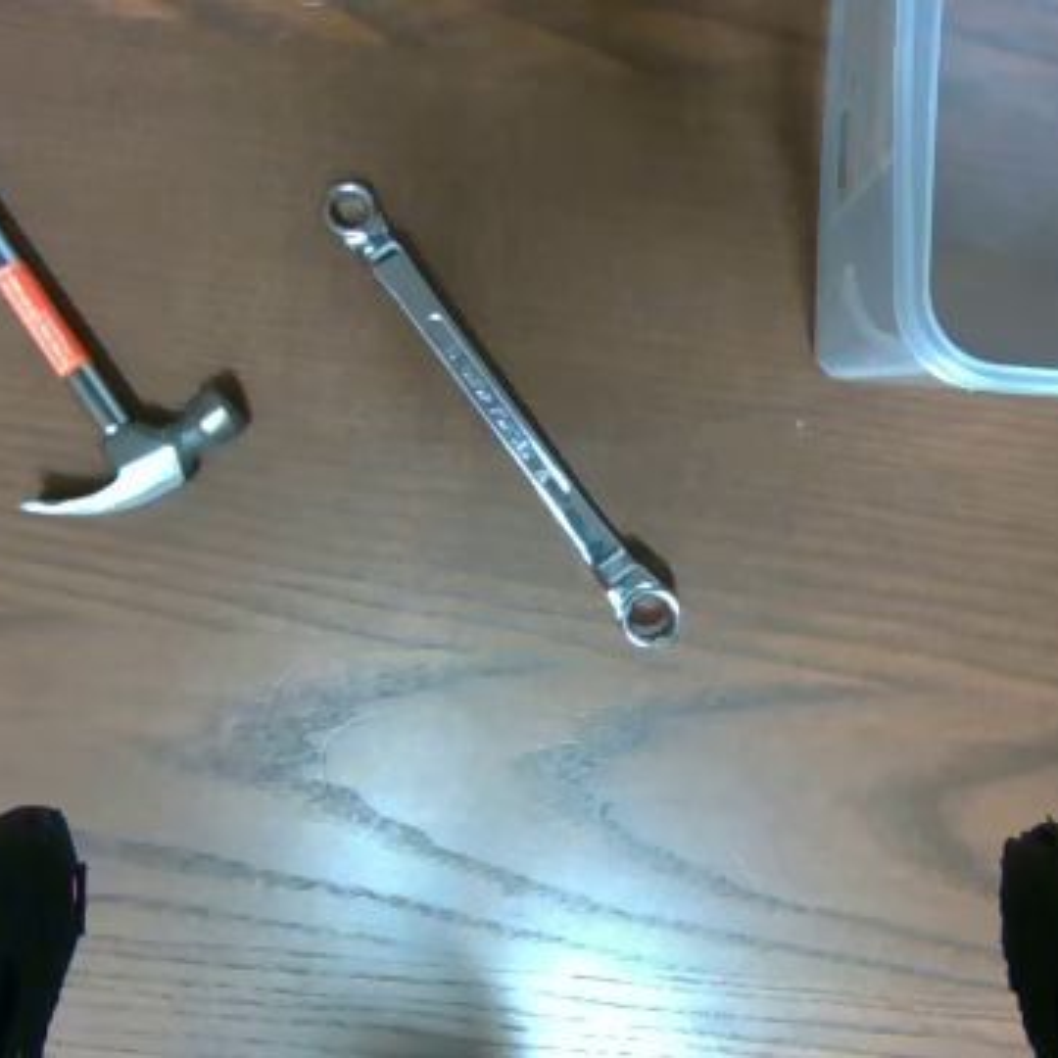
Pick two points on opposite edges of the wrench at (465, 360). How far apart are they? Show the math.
Physical size ≈ 17.0 cm
Edges: (338, 184), (668, 641)
Size in pixels = sqrt((668 - 338)^2 + (641 - 184)^2) = 564 px
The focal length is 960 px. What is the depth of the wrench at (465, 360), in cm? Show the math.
Distance from the camera = focal length * physical size / size in pixels = 960 * 17.0 / 564 = 28.9 cm
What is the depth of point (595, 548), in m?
0.291
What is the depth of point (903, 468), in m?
0.296
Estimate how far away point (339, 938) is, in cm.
29.6
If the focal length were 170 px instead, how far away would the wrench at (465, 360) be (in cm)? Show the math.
Distance from the camera = focal length * physical size / size in pixels = 170 * 17.0 / 564 = 5.1 cm
